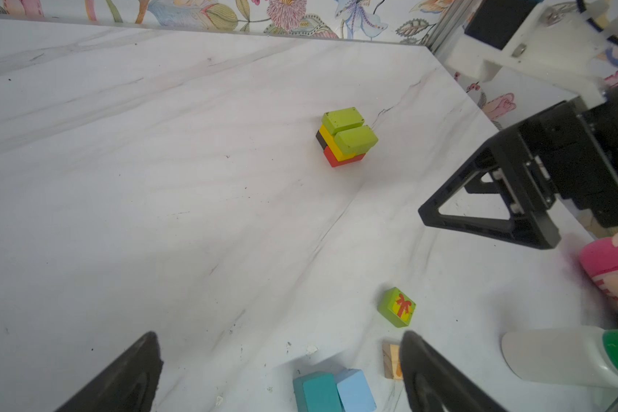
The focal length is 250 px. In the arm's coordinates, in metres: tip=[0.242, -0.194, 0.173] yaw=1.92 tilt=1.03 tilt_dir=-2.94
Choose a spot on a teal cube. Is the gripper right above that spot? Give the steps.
Teal cube: pixel (319, 405)
Spot straight below the gripper: (236, 360)
Offset right in the image ~ 0.068 m
Offset up in the image ~ -0.032 m
Image right, in the arm's axes = (cos(yaw), sin(yaw)) = (cos(1.92), sin(1.92)) = (-0.342, 0.940)
Image up, in the arm's axes = (-sin(yaw), cos(yaw)) = (-0.940, -0.342)
Move = offset right * image right + offset up * image up = 0.068 * (-0.342, 0.940) + (-0.032) * (-0.940, -0.342) = (0.007, 0.075) m
Goal = tip + move = (0.242, -0.194) + (0.007, 0.075) = (0.249, -0.119) m
Length of the move = sqrt(0.007**2 + 0.075**2) = 0.075 m
Lined up (within 0.02 m)? 0.075 >= 0.02, so no
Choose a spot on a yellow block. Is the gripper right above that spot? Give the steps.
Yellow block: pixel (326, 135)
Spot straight below the gripper: (236, 360)
Offset right in the image ~ 0.109 m
Offset up in the image ~ 0.274 m
Image right, in the arm's axes = (cos(yaw), sin(yaw)) = (cos(1.92), sin(1.92)) = (-0.342, 0.940)
Image up, in the arm's axes = (-sin(yaw), cos(yaw)) = (-0.940, -0.342)
Move = offset right * image right + offset up * image up = 0.109 * (-0.342, 0.940) + 0.274 * (-0.940, -0.342) = (-0.295, 0.009) m
Goal = tip + move = (0.242, -0.194) + (-0.295, 0.009) = (-0.053, -0.185) m
Length of the move = sqrt((-0.295)**2 + 0.009**2) = 0.295 m
Lined up (within 0.02 m)? 0.295 >= 0.02, so no
